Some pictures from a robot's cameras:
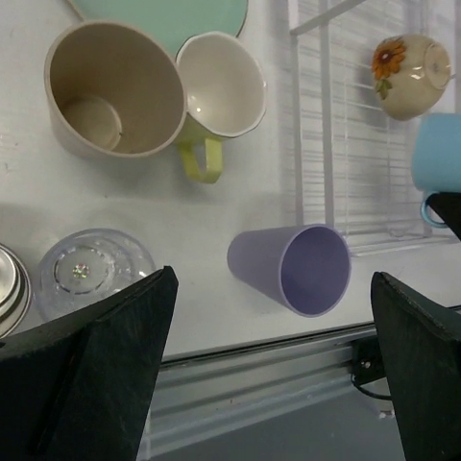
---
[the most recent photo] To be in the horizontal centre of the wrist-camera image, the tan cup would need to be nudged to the right.
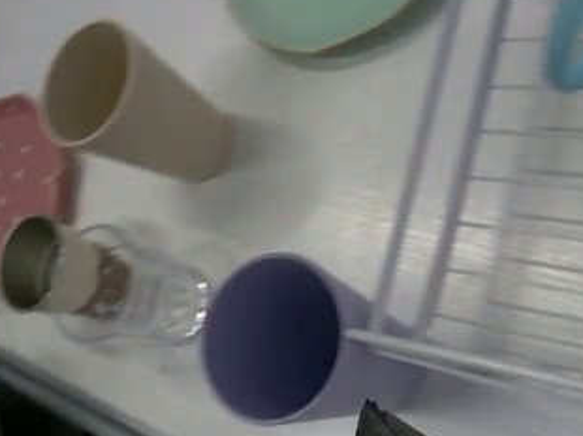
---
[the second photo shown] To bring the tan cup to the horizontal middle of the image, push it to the right.
